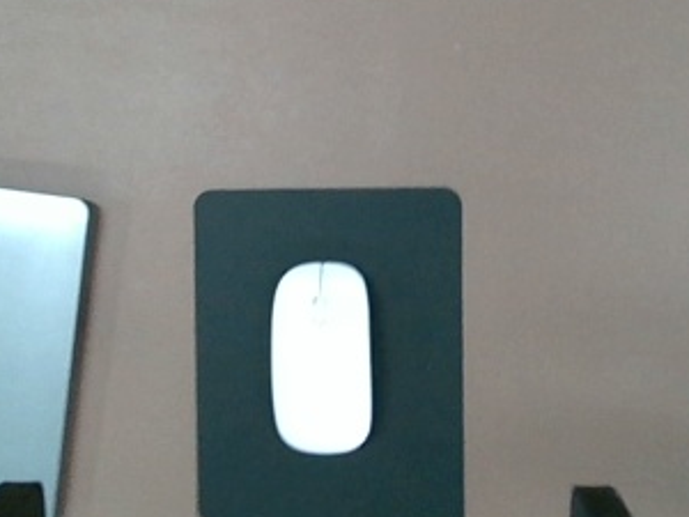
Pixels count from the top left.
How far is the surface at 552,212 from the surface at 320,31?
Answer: 17.8 cm
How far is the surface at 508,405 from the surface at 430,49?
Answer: 21.9 cm
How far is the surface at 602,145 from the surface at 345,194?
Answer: 15.6 cm
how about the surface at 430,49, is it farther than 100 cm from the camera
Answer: no
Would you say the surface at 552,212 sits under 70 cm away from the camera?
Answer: yes
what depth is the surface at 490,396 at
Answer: 53.9 cm
